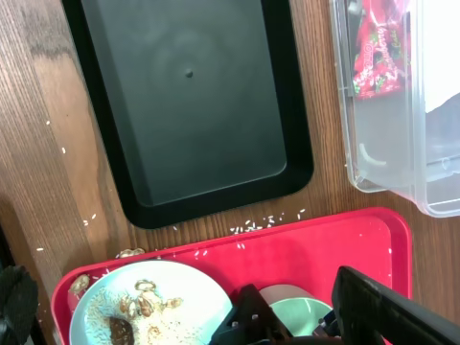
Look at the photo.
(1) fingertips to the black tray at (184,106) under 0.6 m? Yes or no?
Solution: yes
